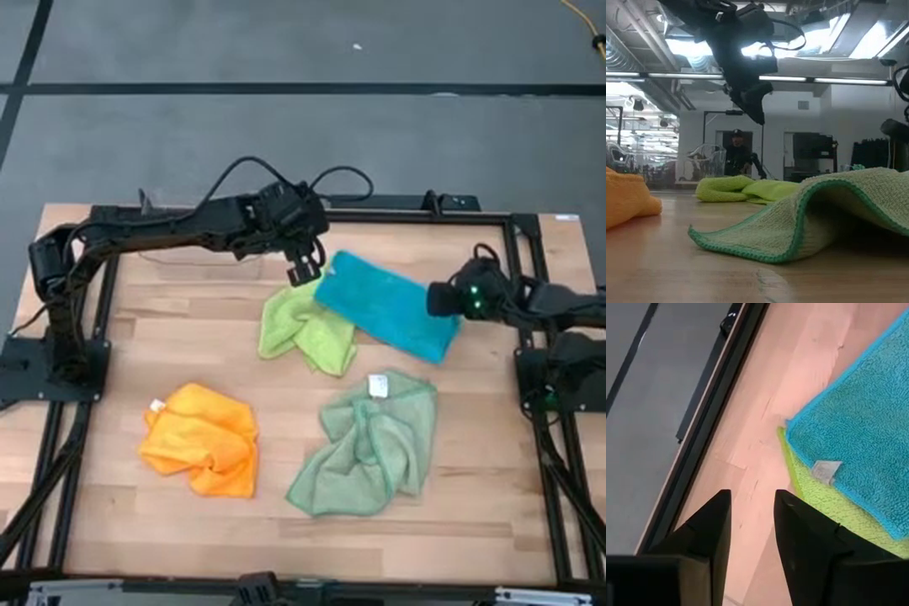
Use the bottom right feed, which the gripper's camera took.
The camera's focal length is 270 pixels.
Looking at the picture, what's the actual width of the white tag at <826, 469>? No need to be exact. Best guess: 2 centimeters.
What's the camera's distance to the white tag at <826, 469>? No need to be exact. I'd say 24 centimeters.
